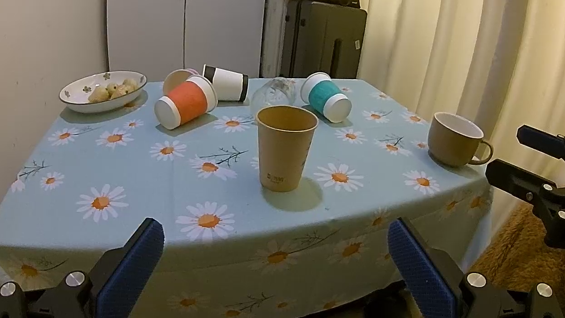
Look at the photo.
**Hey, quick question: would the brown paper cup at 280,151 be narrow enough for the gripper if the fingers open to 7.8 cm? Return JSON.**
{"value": true}

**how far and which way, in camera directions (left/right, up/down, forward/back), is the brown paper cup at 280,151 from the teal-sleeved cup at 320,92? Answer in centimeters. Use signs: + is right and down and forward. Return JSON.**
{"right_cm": -7.8, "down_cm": 10.5, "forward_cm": -21.7}

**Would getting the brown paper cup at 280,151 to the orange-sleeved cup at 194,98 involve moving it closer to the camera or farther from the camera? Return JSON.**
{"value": "farther"}

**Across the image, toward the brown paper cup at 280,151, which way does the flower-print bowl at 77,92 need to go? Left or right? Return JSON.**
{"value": "right"}

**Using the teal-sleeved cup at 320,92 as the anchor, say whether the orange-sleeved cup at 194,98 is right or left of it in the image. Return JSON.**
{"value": "left"}

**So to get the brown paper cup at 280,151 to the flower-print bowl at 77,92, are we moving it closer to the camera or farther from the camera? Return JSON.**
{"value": "farther"}

